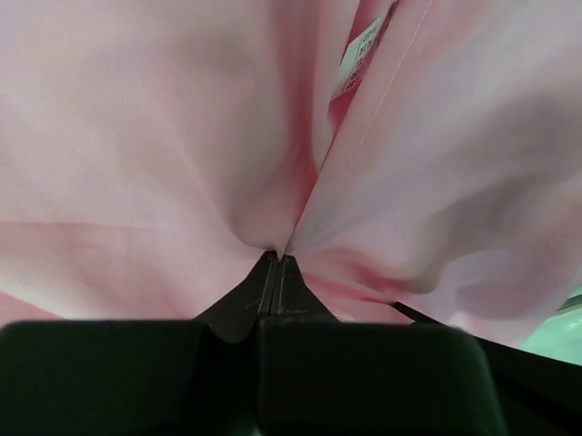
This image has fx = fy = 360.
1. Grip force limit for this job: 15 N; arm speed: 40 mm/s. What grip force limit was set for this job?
15 N
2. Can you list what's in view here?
There is a pink cloth with a white tag, the black gripper, and something pale green at the right edge.
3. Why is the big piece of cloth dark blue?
The cloth isn't dark blue; it's pale pink.
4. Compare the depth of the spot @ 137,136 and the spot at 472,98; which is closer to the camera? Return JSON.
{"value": "spot @ 137,136"}
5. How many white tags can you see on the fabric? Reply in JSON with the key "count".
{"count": 1}
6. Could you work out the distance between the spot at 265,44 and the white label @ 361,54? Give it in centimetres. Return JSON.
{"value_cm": 3.5}
